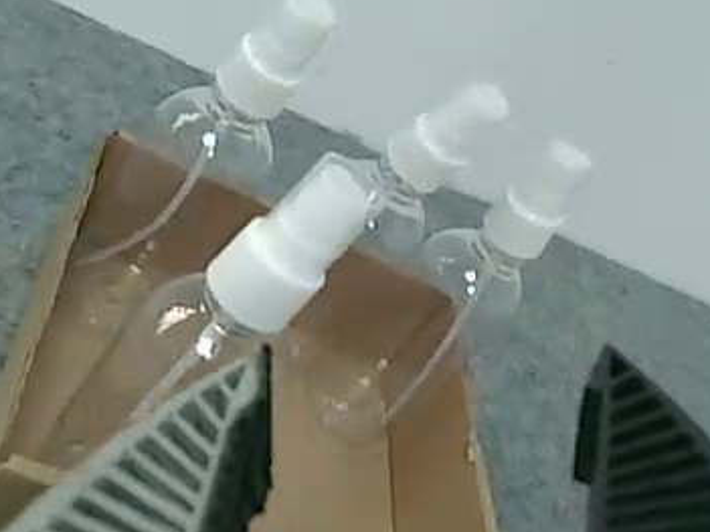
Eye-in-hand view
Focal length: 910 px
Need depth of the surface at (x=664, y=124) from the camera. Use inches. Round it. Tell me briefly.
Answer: The surface at (x=664, y=124) is at a depth of 23 inches.
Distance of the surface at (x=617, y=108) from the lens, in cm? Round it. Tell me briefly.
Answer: The depth of the surface at (x=617, y=108) is 58 centimetres.
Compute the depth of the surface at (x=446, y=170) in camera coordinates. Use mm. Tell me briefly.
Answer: The surface at (x=446, y=170) appears at a camera distance of 309 millimetres.
